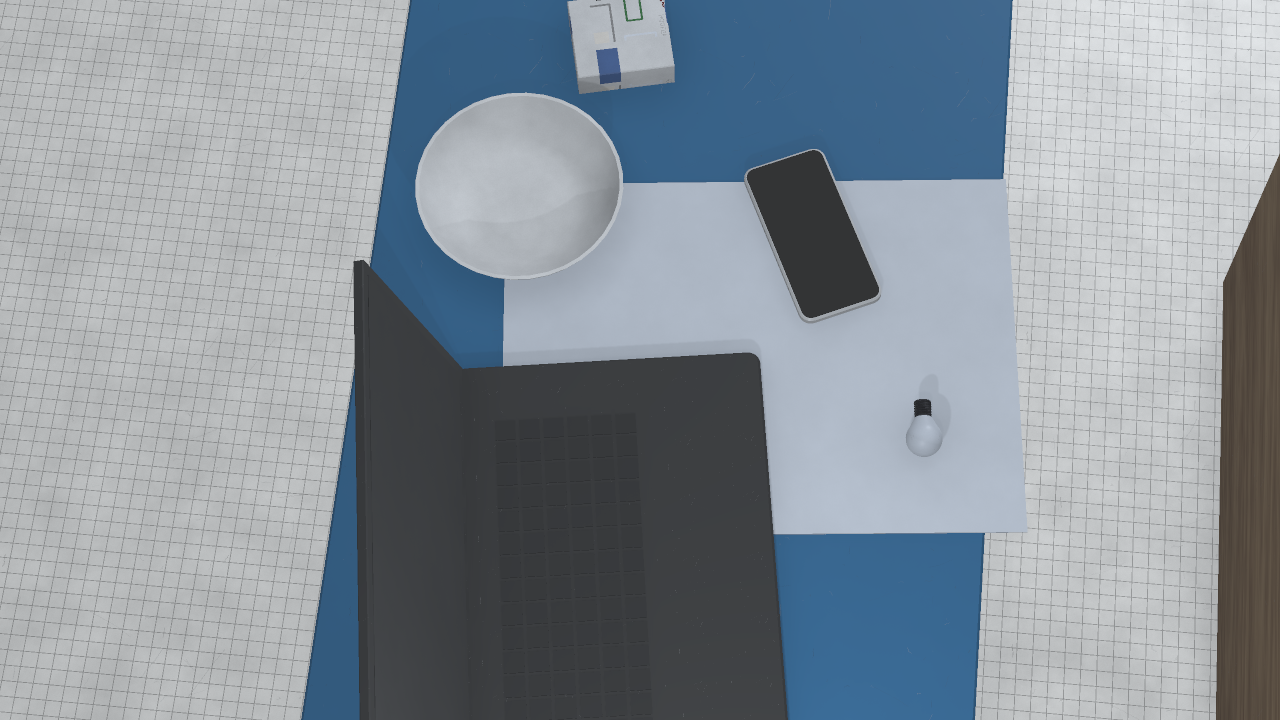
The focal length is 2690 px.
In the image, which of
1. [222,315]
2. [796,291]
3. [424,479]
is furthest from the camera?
[222,315]

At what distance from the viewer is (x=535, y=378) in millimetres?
2137

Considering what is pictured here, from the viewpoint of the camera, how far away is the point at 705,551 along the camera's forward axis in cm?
207.8

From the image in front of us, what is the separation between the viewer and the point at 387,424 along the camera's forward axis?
1.940 metres

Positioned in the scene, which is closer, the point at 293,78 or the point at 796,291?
the point at 796,291

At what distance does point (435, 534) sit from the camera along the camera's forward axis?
200.9cm

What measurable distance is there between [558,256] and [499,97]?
0.143m

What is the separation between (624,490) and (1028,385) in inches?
39.59

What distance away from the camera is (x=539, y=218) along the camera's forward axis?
7.218ft

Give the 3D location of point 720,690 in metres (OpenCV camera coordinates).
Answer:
(0.061, 0.250, 2.035)

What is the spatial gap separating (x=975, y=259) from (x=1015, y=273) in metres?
0.880

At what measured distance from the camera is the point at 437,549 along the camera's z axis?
2.008 metres

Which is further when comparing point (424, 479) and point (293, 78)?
point (293, 78)

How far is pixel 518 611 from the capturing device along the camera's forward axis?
81.15 inches

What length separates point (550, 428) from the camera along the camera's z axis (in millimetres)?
2119

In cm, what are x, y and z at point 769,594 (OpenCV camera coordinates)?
(9.9, 18.0, 206.4)

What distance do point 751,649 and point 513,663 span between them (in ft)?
0.595
